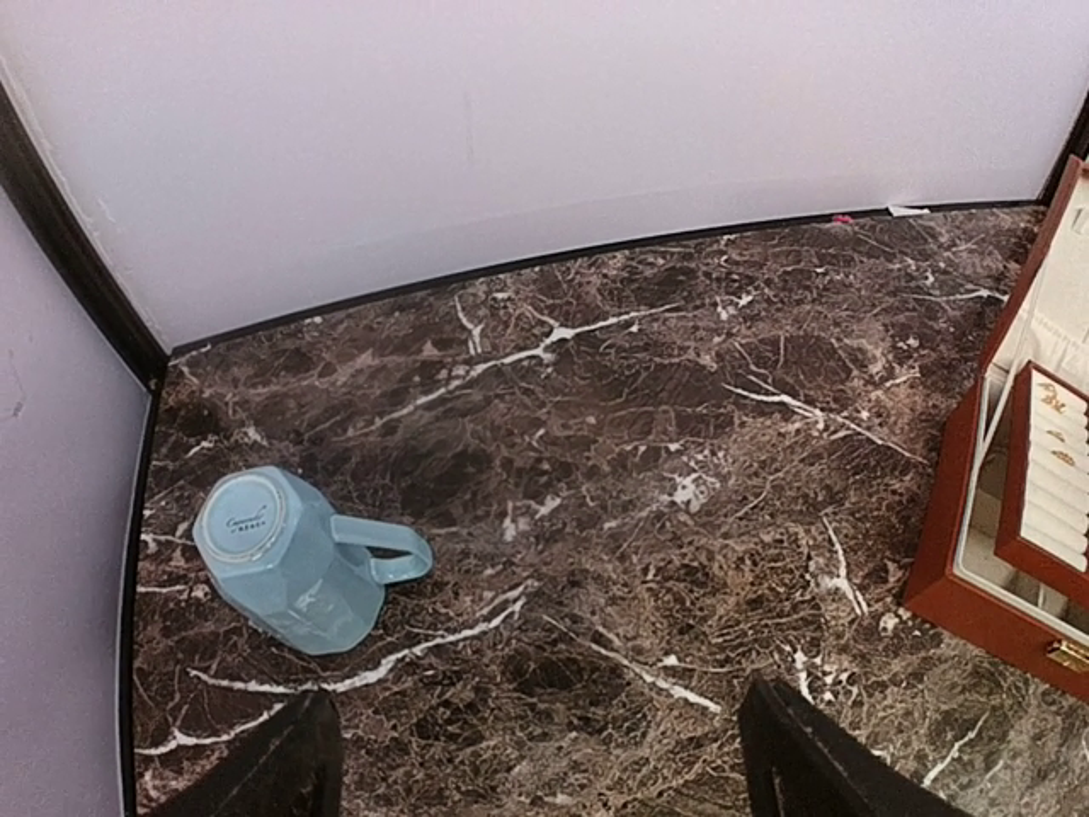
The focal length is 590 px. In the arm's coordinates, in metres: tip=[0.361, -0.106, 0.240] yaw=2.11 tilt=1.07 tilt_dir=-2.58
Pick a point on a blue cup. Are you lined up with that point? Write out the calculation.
Blue cup: at (293, 562)
Going straight down, the gripper lands at: (560, 769)
Error right in the picture ≈ -0.119 m
Error up in the picture ≈ 0.083 m
Picture right, in the arm's axes = (cos(yaw), sin(yaw)) = (cos(2.11), sin(2.11)) = (-0.513, 0.858)
Picture up, in the arm's axes = (-sin(yaw), cos(yaw)) = (-0.858, -0.513)
Move = error right × picture right + error up × picture up = -0.119 × (-0.513, 0.858) + 0.083 × (-0.858, -0.513) = (-0.010, -0.145) m
Target = tip + move = (0.361, -0.106) + (-0.010, -0.145) = (0.351, -0.251) m
Length of the move = √((-0.010)² + (-0.145)²) = 0.145 m
Lined up (within 0.02 m)? 0.145 ≥ 0.02, so no
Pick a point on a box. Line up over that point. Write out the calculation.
Box: at (984, 582)
Going straight down, the gripper lands at: (560, 769)
Error right in the picture ≈ 0.244 m
Error up in the picture ≈ 0.060 m
Picture right, in the arm's axes = (cos(yaw), sin(yaw)) = (cos(2.11), sin(2.11)) = (-0.513, 0.858)
Picture up, in the arm's axes = (-sin(yaw), cos(yaw)) = (-0.858, -0.513)
Move = error right × picture right + error up × picture up = 0.244 × (-0.513, 0.858) + 0.060 × (-0.858, -0.513) = (-0.177, 0.179) m
Target = tip + move = (0.361, -0.106) + (-0.177, 0.179) = (0.184, 0.073) m
Length of the move = √((-0.177)² + 0.179²) = 0.252 m
Already lined up (within 0.02 m)? 0.252 ≥ 0.02, so no
